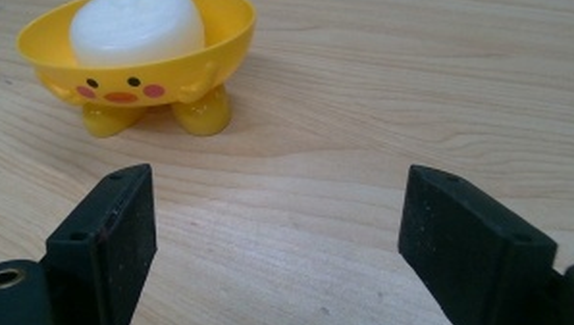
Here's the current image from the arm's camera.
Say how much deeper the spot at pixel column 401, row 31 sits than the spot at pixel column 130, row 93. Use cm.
8.5 cm.

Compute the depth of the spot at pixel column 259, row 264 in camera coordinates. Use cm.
17.8 cm.

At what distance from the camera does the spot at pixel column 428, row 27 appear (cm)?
27.9 cm.

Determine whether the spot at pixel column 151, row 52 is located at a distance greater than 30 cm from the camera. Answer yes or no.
No.

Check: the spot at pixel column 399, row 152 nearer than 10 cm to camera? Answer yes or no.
No.

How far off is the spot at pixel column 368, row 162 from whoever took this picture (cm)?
21.0 cm.

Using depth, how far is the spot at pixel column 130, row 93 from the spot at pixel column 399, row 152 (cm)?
13.4 cm.

